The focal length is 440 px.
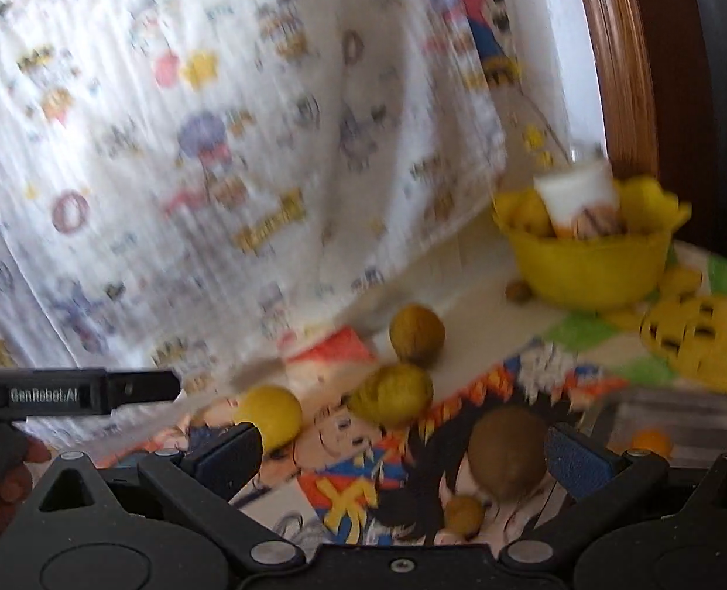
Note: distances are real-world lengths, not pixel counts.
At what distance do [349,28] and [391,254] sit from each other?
0.765 feet

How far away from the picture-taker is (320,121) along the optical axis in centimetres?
35.6

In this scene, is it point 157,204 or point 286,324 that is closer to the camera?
point 157,204

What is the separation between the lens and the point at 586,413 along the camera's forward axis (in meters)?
0.29

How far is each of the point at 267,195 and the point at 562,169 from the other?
0.27 metres

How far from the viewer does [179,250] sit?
335 millimetres

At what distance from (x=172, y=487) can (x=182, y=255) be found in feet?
0.98

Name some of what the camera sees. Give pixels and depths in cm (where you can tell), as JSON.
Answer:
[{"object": "clear tray", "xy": [709, 424]}, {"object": "brown round fruit", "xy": [507, 459], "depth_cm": 25.0}, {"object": "small brown fruit", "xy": [464, 515], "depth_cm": 24.2}]

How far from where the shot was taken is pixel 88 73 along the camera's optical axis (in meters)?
0.27

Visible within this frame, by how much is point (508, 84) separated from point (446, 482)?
444mm

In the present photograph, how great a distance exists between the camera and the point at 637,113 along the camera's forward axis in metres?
0.42

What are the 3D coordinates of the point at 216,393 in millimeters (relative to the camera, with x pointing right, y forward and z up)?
(-157, 436, -102)

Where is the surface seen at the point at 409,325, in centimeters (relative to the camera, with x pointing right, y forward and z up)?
(4.3, 40.6, -2.8)

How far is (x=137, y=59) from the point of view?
0.905 ft

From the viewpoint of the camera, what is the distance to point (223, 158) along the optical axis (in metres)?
0.33

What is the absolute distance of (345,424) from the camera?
0.38 m

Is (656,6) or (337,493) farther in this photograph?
(656,6)

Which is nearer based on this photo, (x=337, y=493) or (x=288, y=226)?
(x=337, y=493)
